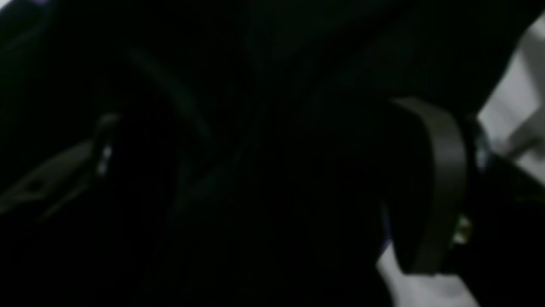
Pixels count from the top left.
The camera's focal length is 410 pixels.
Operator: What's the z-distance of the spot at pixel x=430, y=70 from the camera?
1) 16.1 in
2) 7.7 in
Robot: 2) 7.7 in
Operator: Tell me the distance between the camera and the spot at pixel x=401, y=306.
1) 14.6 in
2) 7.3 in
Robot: 2) 7.3 in
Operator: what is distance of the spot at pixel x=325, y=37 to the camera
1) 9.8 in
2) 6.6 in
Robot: 2) 6.6 in
